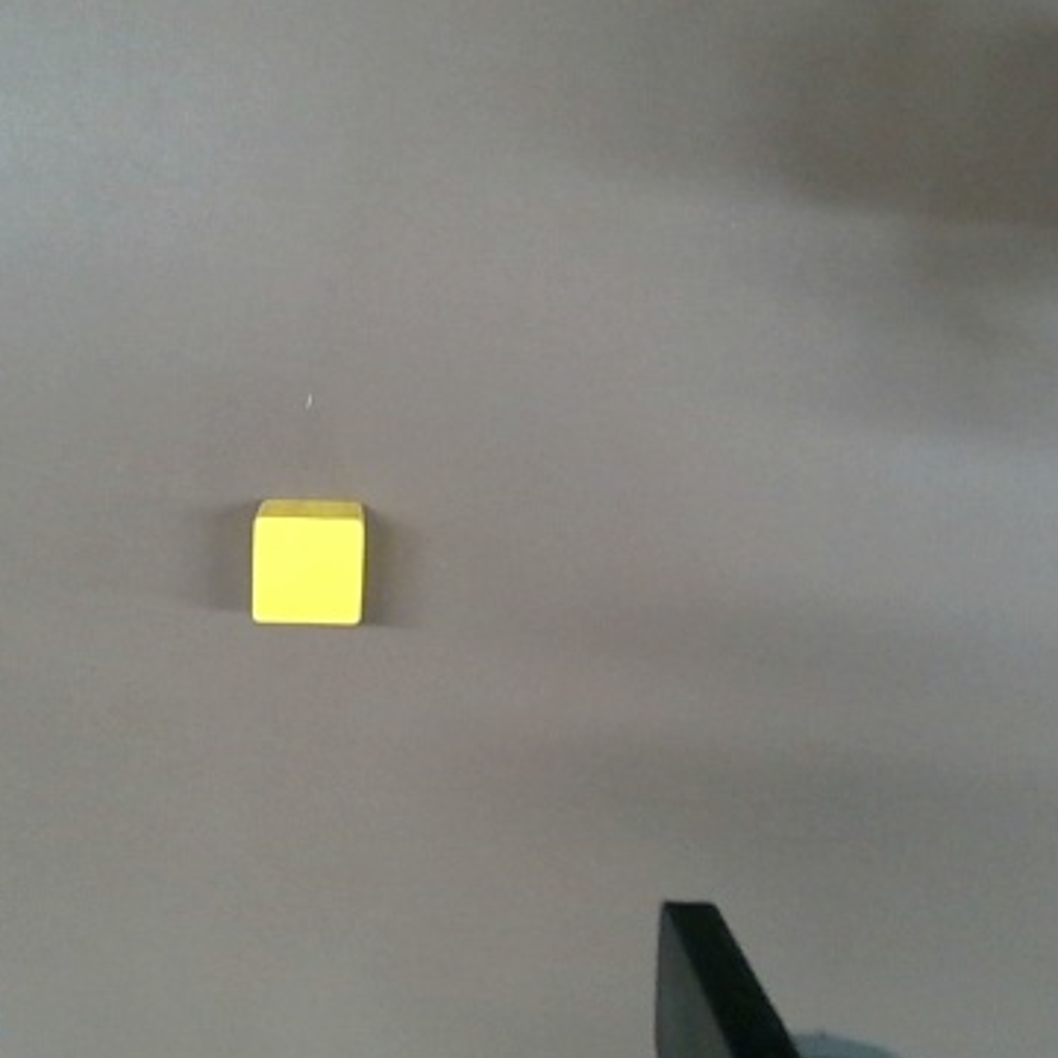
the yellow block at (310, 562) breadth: 52 mm
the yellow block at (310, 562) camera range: 517 mm
